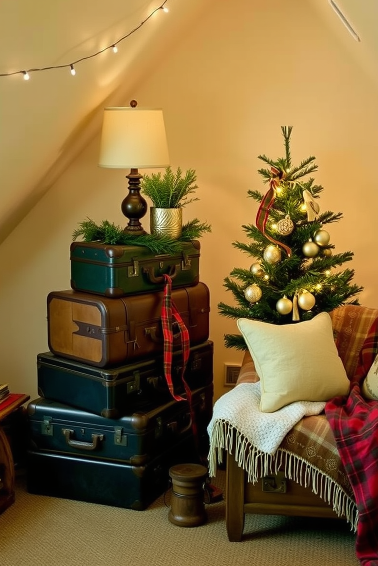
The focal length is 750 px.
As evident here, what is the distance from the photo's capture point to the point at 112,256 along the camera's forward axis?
3.14 meters

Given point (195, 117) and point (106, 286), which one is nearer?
point (106, 286)

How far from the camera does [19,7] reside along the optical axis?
80.1 inches

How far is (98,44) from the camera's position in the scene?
2.87 meters

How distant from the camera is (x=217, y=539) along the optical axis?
115 inches

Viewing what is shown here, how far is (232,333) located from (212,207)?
2.29 ft

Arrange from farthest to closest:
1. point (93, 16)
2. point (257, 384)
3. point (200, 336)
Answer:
point (200, 336) > point (257, 384) > point (93, 16)

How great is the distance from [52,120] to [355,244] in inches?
68.8

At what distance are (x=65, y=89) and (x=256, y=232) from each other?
3.60 feet

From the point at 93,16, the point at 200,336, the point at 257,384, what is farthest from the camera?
the point at 200,336

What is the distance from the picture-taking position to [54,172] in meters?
3.83

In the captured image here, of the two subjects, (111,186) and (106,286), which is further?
(111,186)

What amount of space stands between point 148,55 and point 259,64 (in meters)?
0.63

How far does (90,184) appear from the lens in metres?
4.07

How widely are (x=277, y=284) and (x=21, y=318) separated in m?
1.48

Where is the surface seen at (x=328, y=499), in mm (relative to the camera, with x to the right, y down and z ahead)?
(500, 778, 2724)

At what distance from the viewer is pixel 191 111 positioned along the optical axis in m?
4.03

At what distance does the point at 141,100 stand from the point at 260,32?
73 cm

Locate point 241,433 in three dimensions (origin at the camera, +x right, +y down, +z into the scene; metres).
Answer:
(0.19, 0.55, 2.77)

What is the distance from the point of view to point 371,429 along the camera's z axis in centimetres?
266

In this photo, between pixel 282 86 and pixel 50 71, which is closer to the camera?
pixel 50 71

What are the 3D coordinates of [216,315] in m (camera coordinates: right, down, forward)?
(0.15, 0.18, 4.12)

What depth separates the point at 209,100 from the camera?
4.01 m
